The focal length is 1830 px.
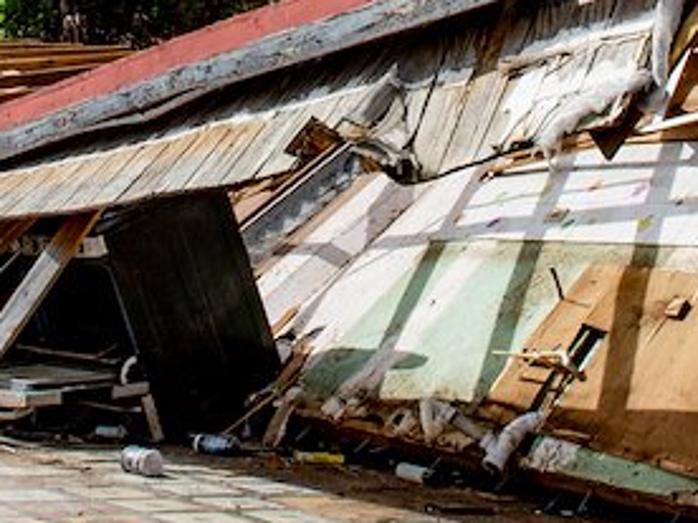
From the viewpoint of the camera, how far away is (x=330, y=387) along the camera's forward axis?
28.2 feet

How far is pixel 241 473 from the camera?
25.9 ft

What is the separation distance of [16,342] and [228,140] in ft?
7.93

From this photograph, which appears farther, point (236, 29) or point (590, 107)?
point (236, 29)

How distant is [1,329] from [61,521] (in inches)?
100

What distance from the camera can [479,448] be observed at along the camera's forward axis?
7583mm

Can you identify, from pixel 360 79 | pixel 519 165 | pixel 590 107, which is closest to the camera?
pixel 590 107

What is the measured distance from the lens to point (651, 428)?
695 cm

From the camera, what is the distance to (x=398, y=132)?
23.5ft

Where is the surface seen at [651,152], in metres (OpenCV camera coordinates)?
(1.35, -0.49, 8.25)

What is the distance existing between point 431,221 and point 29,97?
2189 millimetres

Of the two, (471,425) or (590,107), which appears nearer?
(590,107)

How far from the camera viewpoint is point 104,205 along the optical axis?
7921 millimetres

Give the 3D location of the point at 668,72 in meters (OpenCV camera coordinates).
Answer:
(1.10, -0.65, 6.31)

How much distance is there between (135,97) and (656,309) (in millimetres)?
2714

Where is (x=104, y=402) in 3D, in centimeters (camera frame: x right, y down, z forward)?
(-120, 69, 894)

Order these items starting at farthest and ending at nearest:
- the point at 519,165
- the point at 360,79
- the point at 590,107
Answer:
the point at 519,165
the point at 360,79
the point at 590,107

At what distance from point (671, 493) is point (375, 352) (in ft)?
7.12

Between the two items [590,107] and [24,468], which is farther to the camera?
[24,468]

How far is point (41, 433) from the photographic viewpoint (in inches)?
350

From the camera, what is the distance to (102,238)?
8.78 m

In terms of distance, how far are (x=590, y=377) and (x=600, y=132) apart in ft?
4.15

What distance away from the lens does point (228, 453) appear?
8.44m
